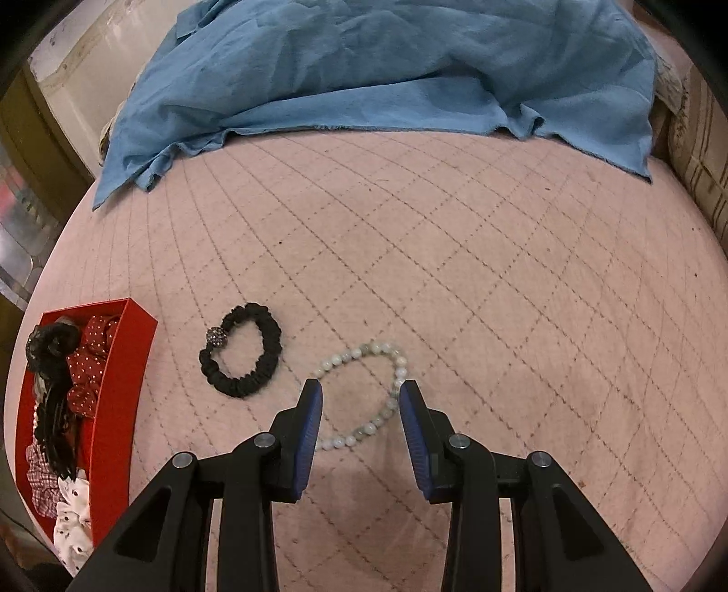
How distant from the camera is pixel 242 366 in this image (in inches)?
6.09

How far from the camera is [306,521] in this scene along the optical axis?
110mm

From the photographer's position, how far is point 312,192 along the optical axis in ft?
0.726

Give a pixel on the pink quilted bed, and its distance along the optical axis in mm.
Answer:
[478, 283], 160 mm

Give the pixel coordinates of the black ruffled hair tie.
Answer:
(241,353)

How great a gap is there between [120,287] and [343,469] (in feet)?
0.911

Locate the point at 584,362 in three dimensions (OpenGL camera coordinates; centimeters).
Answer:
(13.5, -2.9, -12.5)

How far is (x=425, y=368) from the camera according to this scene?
5.56 inches

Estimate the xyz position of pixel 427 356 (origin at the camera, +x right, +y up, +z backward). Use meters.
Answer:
(0.036, -0.023, -0.144)

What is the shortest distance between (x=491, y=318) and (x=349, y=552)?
0.485 feet

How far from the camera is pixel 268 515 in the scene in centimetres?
5.2

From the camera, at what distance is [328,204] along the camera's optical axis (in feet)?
0.690

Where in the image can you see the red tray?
[121, 387]

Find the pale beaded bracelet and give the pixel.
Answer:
[364,392]

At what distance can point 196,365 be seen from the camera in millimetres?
158

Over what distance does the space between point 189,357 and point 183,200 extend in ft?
0.701

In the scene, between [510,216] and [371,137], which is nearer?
[510,216]

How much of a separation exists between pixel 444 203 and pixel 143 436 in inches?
11.03

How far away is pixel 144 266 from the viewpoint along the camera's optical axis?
217 mm

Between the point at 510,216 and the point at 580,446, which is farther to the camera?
the point at 510,216

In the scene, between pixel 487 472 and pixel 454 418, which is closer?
pixel 487 472
